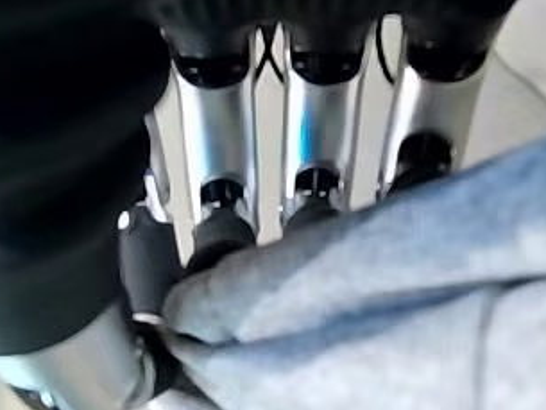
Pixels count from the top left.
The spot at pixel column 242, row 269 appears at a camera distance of 99 millimetres.
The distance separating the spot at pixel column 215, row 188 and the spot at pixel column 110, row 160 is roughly 87 millimetres.
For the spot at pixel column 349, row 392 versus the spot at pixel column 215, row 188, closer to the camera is the spot at pixel column 349, row 392.
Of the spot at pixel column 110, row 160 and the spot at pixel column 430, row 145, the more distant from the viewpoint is the spot at pixel column 430, row 145.
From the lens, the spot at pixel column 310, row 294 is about 86 millimetres away.
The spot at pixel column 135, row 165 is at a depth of 74 millimetres.
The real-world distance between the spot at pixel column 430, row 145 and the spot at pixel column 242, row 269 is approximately 63 millimetres.
